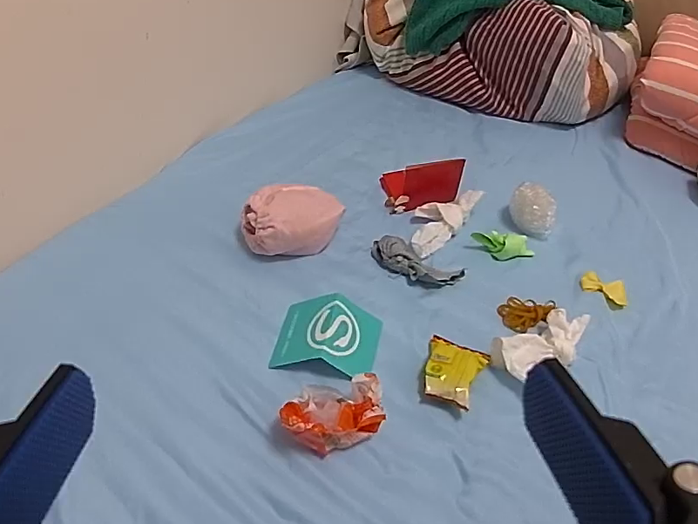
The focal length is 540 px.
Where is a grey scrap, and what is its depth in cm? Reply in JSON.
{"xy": [414, 261], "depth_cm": 62.7}
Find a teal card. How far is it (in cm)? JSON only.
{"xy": [327, 335], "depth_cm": 52.8}
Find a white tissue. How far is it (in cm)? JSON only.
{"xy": [542, 341], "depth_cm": 50.5}
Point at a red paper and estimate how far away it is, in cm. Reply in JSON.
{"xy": [423, 182], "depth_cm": 70.1}
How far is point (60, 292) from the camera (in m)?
0.634
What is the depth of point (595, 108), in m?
0.898
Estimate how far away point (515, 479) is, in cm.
41.9
